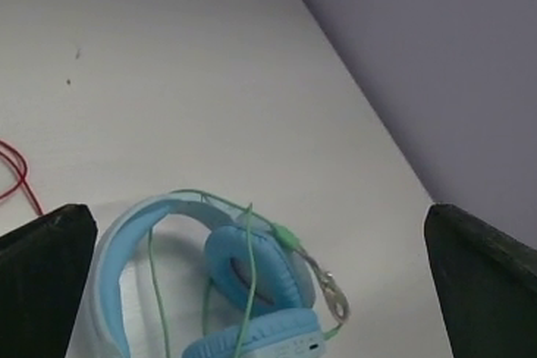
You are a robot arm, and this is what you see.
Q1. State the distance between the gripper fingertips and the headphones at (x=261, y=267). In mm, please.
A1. The headphones sit 361 mm from the gripper's fingertips.

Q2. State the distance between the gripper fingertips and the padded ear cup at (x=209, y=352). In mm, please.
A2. The padded ear cup at (x=209, y=352) sits 321 mm from the gripper's fingertips.

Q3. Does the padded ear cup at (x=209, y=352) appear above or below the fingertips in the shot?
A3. The padded ear cup at (x=209, y=352) appears below the fingertips in the shot.

